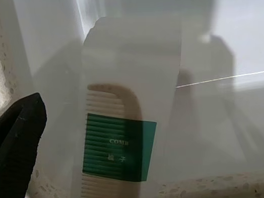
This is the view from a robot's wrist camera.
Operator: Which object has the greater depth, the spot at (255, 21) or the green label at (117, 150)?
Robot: The spot at (255, 21)
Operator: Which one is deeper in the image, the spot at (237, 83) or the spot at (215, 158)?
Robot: The spot at (237, 83)
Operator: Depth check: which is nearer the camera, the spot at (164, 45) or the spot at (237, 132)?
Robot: The spot at (164, 45)
